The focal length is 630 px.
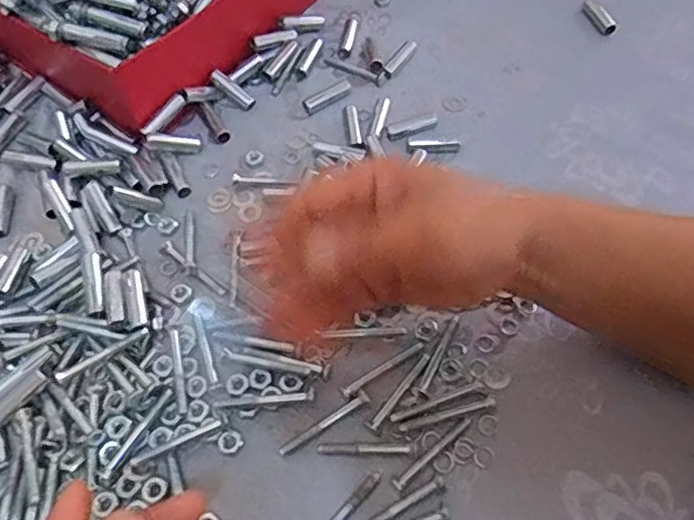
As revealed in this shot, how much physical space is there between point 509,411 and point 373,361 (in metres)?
0.08

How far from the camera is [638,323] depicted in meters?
0.34

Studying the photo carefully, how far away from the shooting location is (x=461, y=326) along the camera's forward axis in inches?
15.49

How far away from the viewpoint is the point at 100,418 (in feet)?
1.21

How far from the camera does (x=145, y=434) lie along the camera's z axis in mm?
368

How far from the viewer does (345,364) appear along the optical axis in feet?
1.26

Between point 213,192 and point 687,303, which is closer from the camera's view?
point 687,303

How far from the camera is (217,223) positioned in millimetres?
439

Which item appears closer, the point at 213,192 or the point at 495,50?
the point at 213,192

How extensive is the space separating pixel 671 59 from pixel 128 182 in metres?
0.44

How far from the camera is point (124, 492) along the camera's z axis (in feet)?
1.16

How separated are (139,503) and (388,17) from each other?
41.6 centimetres

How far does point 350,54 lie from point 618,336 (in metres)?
0.31

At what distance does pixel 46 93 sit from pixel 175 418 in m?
0.30

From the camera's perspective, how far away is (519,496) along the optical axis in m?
0.34

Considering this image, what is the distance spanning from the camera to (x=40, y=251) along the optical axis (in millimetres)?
435

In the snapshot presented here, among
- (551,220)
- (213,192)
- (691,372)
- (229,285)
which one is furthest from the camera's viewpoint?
(213,192)

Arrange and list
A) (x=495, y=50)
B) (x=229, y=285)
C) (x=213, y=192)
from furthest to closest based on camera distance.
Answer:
(x=495, y=50)
(x=213, y=192)
(x=229, y=285)

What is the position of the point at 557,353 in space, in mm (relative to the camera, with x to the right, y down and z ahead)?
(128, 56, 383)

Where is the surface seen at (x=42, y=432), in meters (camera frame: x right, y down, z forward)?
(-0.168, 0.095, 0.366)

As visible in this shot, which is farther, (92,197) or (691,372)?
(92,197)

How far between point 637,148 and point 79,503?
0.42 metres

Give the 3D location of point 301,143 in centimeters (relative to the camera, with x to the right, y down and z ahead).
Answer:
(-3.4, -8.9, 47.5)
